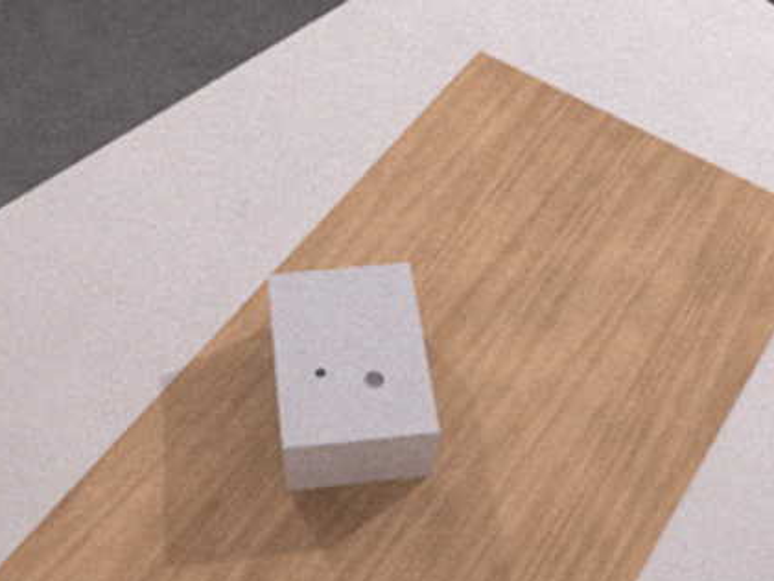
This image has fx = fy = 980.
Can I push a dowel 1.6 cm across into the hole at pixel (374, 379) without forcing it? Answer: nope
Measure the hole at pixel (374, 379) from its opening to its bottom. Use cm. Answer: 0.3
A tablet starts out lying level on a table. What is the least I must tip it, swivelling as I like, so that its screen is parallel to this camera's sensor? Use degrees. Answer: 35
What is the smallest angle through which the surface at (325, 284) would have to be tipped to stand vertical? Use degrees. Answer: 90
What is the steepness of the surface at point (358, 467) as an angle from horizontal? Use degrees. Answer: 90
